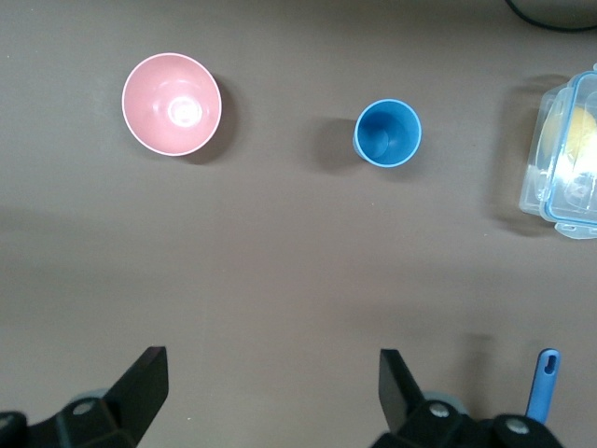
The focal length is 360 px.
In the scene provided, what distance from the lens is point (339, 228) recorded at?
569mm

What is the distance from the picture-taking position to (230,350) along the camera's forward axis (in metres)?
0.59

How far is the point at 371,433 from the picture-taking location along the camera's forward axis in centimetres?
62.1

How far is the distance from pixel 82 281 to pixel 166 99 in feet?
1.05

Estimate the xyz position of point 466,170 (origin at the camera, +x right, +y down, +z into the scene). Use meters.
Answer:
(0.258, -0.086, 0.559)

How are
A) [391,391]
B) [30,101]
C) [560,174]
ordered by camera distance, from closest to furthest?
1. [391,391]
2. [560,174]
3. [30,101]

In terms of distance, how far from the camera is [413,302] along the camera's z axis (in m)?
0.59

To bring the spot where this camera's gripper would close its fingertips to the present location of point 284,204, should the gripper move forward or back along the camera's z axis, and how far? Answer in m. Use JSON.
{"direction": "forward", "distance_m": 0.399}

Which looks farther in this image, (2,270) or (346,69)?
(2,270)

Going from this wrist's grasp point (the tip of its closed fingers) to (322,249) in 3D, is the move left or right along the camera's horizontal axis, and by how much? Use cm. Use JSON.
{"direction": "right", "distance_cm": 4.5}

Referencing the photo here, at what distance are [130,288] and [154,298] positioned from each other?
0.135ft

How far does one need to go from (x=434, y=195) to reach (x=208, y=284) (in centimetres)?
38.4

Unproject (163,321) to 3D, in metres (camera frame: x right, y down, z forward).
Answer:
(-0.224, 0.157, 0.587)

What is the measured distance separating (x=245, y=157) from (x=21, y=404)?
22.15 inches

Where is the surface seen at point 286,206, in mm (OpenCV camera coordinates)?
(-22, -29, 563)

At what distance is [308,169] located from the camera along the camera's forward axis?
1.823 ft

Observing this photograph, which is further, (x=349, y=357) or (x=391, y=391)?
(x=349, y=357)

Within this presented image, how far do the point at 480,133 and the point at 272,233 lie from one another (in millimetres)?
356

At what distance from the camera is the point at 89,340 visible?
1.934 feet

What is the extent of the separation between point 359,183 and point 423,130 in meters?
0.13

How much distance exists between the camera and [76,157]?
0.55 metres

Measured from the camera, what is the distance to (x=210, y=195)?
1.834ft

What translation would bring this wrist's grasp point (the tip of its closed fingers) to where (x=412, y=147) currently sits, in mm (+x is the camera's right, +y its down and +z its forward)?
(152, -158, 293)

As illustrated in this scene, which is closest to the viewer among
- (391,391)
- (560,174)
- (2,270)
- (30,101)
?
(391,391)

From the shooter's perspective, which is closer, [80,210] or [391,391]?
[391,391]

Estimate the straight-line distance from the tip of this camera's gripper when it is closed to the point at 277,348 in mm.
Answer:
456

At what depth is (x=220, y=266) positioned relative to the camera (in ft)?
1.89
